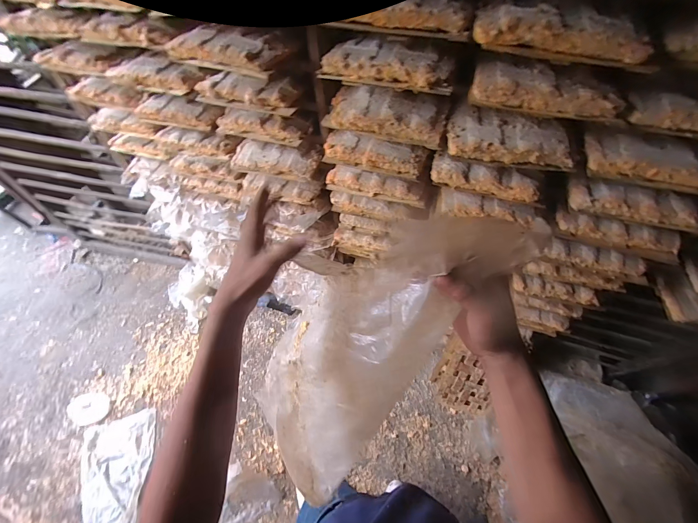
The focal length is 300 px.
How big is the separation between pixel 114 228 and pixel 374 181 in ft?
6.465

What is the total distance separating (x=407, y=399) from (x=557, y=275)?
0.859m

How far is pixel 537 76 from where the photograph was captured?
0.484 m

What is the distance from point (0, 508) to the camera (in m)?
1.167

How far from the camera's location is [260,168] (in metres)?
0.762

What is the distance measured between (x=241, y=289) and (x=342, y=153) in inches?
16.90

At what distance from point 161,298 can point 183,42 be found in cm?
146.9

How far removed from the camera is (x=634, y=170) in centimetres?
50.5

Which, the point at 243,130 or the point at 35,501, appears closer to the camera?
the point at 243,130

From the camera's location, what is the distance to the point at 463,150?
0.542m

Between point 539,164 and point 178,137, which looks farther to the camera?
point 178,137

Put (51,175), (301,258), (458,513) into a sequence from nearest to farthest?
(301,258) < (458,513) < (51,175)

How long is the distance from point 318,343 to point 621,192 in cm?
64.7

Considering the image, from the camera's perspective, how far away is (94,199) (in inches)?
75.21

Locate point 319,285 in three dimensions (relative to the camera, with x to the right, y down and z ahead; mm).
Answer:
(-47, 38, 477)

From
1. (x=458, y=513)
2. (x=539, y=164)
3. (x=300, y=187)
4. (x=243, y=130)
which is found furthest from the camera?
(x=458, y=513)

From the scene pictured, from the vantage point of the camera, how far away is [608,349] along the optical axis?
1.102 meters

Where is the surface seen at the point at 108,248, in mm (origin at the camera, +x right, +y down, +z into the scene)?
(-1508, -80, 1868)

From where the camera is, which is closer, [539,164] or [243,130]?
[539,164]

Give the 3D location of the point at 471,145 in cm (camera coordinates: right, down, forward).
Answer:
(22.2, -20.9, 53.8)

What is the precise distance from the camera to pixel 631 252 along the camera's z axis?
647mm

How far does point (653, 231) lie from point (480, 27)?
0.554 m

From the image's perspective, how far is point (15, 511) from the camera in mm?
1156
